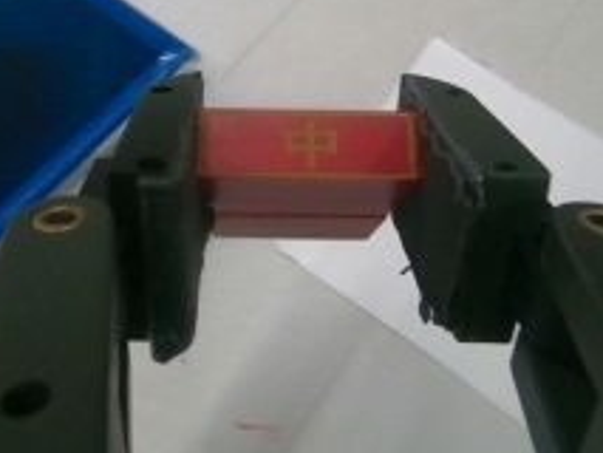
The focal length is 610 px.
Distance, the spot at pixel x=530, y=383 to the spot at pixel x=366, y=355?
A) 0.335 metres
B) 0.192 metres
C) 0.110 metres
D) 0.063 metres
C
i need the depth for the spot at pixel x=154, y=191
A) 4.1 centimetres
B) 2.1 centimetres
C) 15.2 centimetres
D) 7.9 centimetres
D
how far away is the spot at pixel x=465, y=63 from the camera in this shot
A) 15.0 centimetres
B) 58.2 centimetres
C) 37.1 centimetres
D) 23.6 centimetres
D
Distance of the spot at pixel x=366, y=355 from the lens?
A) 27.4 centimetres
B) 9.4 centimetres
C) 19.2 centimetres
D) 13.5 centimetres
C
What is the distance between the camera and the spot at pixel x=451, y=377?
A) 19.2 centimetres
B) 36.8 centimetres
A
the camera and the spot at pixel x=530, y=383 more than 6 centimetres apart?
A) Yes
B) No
A
